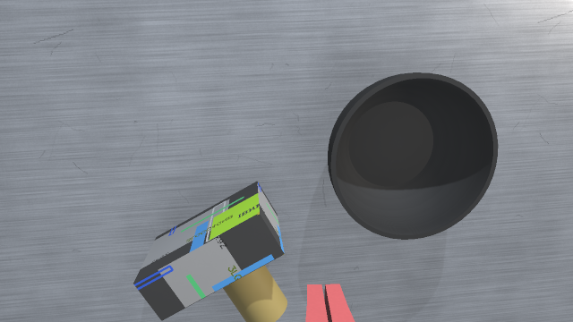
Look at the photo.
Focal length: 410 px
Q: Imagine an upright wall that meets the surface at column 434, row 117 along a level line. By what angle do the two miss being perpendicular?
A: 43°
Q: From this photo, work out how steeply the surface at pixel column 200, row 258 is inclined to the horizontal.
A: 0°
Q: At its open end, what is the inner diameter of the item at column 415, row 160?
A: 3.6 inches
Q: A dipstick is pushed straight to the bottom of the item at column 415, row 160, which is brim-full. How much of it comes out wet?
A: 1.6 inches
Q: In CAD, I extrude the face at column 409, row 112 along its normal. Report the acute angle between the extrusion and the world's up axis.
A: 0°
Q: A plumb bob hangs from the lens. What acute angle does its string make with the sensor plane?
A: 74°
